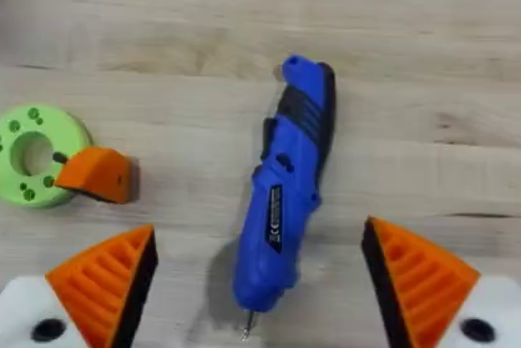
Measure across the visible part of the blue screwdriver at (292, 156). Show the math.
Actual size ≈ 20.1 cm
Edges: (261, 312), (312, 61)
Size in pixels = √((312 − 261)² + (312 − 61)²) = 256 px
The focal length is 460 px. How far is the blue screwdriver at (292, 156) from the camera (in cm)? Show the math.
Depth = focal length × actual size ÷ size in pixels = 460 × 20.1 ÷ 256 = 36.1 cm
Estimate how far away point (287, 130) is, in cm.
35.5
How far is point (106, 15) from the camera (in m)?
0.413
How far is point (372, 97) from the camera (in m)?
0.393
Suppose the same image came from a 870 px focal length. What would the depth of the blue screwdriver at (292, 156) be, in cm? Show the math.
Depth = focal length × actual size ÷ size in pixels = 870 × 20.1 ÷ 256 = 68.3 cm
